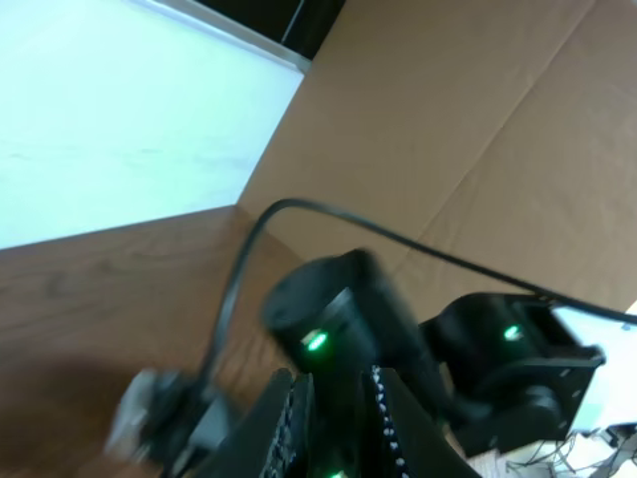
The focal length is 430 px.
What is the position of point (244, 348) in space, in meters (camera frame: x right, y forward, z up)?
(-0.114, 0.676, -0.170)

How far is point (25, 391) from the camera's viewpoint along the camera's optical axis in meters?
0.443

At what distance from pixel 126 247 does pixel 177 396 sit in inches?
21.36

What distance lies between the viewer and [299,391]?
0.287ft

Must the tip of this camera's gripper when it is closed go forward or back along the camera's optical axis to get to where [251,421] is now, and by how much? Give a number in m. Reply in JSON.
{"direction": "back", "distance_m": 0.025}

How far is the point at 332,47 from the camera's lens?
36.76 inches

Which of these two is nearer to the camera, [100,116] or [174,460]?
[174,460]

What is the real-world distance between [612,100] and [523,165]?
187 mm

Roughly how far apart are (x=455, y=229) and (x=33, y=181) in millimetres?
744

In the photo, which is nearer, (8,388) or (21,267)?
(8,388)

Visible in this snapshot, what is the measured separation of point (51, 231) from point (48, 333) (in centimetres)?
18.0

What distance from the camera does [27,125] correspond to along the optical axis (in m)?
0.496

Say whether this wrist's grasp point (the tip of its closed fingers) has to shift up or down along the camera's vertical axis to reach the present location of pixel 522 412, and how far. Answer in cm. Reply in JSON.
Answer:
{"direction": "down", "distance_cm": 5.3}

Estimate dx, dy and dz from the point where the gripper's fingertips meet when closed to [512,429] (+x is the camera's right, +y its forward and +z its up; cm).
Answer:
(9.6, 11.8, -6.3)

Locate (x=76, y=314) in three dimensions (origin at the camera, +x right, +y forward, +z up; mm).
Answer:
(-306, 556, -95)

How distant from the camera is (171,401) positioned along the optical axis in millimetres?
233

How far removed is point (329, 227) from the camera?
1.018 meters

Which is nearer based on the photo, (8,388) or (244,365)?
(8,388)

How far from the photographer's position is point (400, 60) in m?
0.887

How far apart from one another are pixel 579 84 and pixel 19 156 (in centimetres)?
89.5

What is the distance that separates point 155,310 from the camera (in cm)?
64.0

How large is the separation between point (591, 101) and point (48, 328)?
3.075ft

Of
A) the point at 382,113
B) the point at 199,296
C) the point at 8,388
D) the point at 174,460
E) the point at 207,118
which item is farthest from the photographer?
the point at 382,113

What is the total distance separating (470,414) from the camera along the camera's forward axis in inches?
8.55

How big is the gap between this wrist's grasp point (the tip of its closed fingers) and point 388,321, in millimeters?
119

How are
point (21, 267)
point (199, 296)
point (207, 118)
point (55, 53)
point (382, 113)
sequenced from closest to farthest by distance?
point (55, 53) < point (21, 267) < point (199, 296) < point (207, 118) < point (382, 113)

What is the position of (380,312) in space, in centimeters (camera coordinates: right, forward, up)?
(3.0, 20.9, -3.6)
